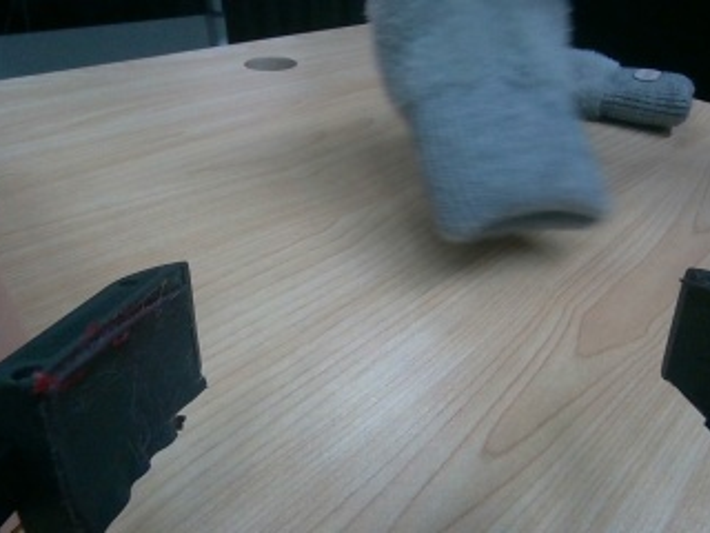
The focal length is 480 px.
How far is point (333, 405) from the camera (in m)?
0.158
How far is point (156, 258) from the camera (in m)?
0.214
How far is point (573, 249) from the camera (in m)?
0.236
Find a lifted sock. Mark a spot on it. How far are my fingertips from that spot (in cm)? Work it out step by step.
Where the fingertips would meet: at (427, 298), depth ≈ 11.4 cm
Lifted sock: at (493, 109), depth ≈ 20.6 cm
Ahead = object depth − fingertip depth = 20.6 − 11.4 = 9.2 cm
Right of the fingertips ≈ 3.6 cm
Down from the fingertips ≈ -7.5 cm
Straight-line distance = √(ahead² + right² + down²) = √(9.2² + 3.6² + (-7.5)²) = 12.4 cm
